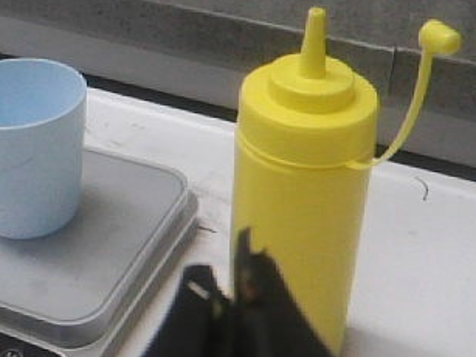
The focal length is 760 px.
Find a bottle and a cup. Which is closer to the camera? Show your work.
Bottle: at (306, 128), depth ≈ 30.4 cm
Cup: at (13, 112), depth ≈ 43.5 cm
Comparison: 30.4 < 43.5
Closer to the camera: bottle
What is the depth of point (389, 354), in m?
0.418
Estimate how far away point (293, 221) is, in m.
0.317
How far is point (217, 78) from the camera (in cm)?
60.9
